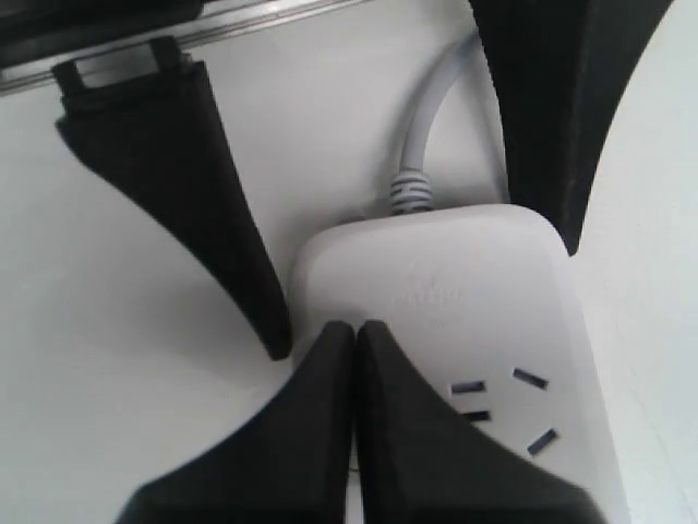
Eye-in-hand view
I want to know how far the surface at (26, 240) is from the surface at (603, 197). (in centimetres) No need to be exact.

17 centimetres

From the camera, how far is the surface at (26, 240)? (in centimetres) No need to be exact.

17 centimetres

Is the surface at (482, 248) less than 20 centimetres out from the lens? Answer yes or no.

yes

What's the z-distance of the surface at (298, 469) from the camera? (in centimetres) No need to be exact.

6 centimetres

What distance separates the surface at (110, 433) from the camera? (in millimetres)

154 millimetres

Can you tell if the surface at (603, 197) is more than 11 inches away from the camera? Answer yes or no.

no

